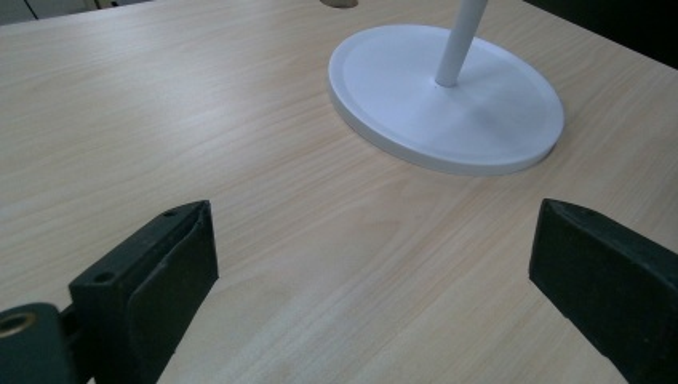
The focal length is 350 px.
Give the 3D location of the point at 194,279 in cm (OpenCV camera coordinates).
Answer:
(-3.3, 2.0, 7.9)

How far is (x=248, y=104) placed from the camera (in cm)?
27.7

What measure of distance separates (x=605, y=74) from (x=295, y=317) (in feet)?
1.37

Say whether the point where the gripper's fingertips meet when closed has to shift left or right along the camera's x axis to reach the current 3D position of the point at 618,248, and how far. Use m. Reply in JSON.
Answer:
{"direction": "right", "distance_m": 0.042}

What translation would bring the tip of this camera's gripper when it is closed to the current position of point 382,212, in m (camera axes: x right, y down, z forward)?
(0.018, 0.005, 0.108)

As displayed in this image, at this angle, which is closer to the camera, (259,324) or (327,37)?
(259,324)

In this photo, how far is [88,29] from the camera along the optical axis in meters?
0.32

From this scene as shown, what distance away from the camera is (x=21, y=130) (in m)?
0.23

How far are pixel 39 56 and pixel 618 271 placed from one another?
0.40 m

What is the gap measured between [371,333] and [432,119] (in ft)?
0.56

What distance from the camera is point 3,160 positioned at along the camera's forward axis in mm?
217

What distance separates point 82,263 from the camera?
0.592 feet

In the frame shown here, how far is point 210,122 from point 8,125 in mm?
132

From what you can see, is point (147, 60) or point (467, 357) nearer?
point (467, 357)

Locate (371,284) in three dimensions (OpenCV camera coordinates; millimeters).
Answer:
(18, 50, 190)

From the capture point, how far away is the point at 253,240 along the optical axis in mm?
199

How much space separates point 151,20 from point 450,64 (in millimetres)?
293

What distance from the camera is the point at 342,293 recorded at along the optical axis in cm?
18.4

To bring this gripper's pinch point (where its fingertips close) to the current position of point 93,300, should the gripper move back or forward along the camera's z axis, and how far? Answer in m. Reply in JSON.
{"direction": "back", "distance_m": 0.057}

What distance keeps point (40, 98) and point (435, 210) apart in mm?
298

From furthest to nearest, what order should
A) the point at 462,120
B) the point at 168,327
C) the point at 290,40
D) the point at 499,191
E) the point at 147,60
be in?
the point at 290,40 → the point at 147,60 → the point at 462,120 → the point at 499,191 → the point at 168,327

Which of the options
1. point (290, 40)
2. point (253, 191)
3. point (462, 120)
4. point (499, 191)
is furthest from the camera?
point (290, 40)

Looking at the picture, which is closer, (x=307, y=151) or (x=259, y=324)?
(x=259, y=324)

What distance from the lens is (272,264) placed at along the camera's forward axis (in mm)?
191

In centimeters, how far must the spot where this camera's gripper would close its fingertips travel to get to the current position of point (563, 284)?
5.6

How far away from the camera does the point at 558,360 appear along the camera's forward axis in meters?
0.17

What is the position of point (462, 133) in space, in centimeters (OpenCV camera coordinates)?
(9.5, -4.5, 26.6)
